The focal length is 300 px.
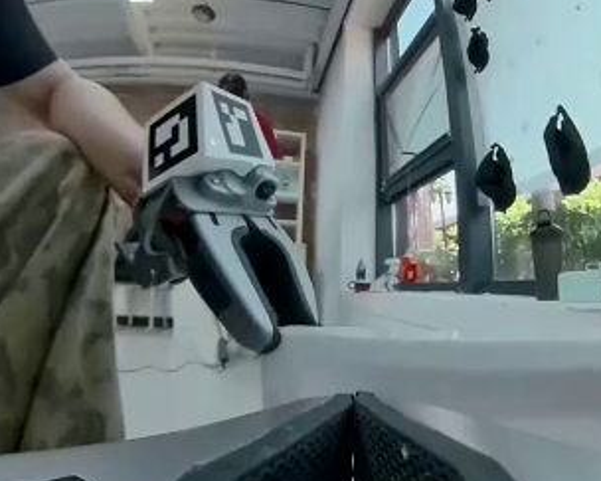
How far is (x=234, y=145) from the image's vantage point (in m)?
0.219

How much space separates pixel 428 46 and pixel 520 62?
2.593 feet

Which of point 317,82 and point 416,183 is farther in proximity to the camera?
point 317,82

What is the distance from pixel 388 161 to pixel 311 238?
46.26 inches

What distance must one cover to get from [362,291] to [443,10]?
1.566 metres

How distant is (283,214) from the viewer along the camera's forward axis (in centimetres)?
292.0

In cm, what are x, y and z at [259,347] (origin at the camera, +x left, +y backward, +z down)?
(2.6, -17.7, 6.5)

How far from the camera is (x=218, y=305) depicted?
19.1 cm

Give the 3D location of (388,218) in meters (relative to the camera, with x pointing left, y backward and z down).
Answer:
(-0.604, -1.998, -0.154)

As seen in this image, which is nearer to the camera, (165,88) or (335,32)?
(335,32)

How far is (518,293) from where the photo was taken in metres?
0.795

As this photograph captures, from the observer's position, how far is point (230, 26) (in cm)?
281.1

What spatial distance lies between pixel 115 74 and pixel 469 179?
3.860m

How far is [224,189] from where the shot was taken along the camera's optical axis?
0.732 ft

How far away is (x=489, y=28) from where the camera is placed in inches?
38.92

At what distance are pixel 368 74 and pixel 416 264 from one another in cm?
163.8

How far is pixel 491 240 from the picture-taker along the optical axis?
1021 millimetres

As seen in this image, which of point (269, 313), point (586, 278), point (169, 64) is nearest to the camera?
point (269, 313)

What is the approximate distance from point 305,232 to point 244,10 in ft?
7.589

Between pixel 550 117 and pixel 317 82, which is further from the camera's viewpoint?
pixel 317 82

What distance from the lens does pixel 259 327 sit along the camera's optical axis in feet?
0.579

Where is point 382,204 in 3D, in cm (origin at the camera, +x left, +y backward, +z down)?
(-57.3, -203.8, -25.5)

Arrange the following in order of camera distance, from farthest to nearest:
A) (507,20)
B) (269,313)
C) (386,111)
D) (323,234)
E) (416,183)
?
(323,234) → (386,111) → (416,183) → (507,20) → (269,313)
